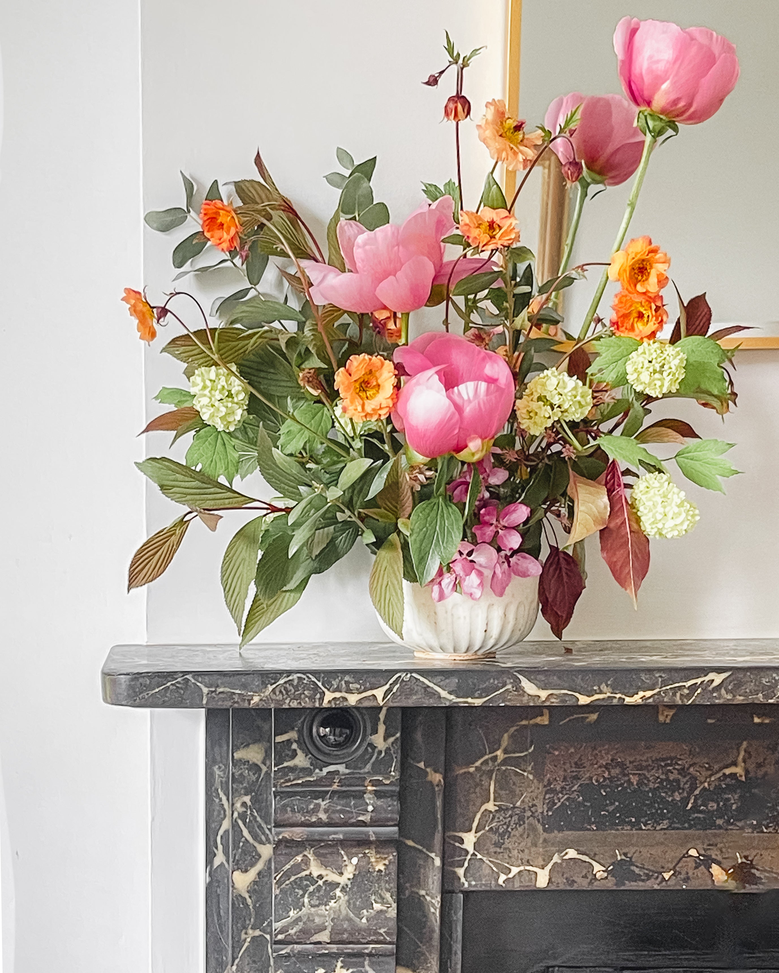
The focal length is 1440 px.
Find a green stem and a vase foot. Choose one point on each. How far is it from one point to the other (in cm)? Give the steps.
Green stem: pixel (621, 230), depth ≈ 135.3 cm
Vase foot: pixel (455, 656), depth ≈ 135.8 cm
Gap in the image plane ≈ 42.9 cm
Depth gap = 135.8 - 135.3 = 0.5 cm
Distance = sqrt(gap in the image plane^2 + depth gap^2) = sqrt(42.9^2 + 0.5^2) = 42.9 cm
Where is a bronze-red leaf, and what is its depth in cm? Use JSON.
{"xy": [623, 537], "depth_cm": 129.9}
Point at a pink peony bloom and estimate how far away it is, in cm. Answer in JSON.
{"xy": [391, 264], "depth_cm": 124.9}
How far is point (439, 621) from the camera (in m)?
1.334
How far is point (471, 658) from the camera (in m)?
1.361
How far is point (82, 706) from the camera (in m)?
1.569
